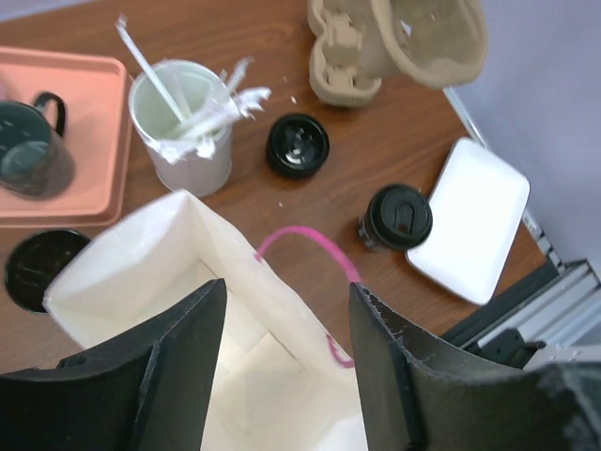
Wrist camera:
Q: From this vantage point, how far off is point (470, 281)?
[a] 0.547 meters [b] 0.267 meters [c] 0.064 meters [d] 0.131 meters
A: [a] 0.547 meters
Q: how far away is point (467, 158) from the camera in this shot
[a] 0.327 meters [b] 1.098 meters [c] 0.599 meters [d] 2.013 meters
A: [c] 0.599 meters
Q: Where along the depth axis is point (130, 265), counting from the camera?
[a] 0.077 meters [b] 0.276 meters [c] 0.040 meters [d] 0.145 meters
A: [b] 0.276 meters
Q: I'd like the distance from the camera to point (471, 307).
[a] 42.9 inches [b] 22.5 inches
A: [b] 22.5 inches
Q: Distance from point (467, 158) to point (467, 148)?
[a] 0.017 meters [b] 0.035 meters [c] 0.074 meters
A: [a] 0.017 meters
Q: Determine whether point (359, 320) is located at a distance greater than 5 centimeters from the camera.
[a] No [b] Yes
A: [b] Yes
